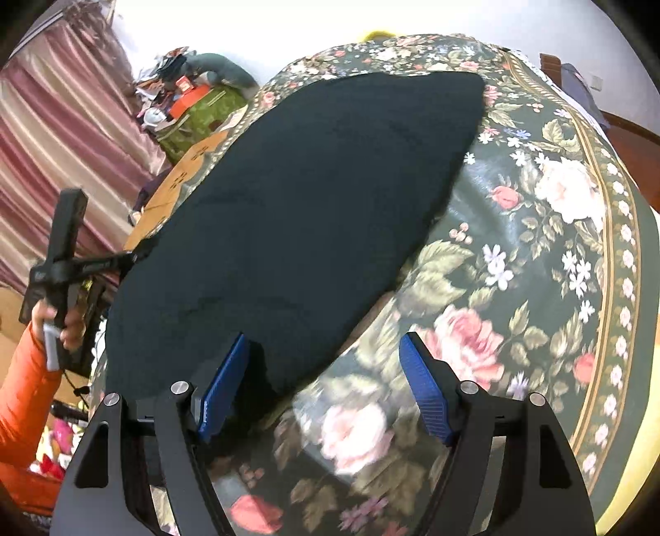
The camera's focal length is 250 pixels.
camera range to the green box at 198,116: 1175 millimeters
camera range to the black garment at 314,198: 160 millimeters
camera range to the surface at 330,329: 125 millimeters
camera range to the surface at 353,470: 92 millimeters
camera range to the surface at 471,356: 112 millimeters
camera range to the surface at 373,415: 106 millimeters
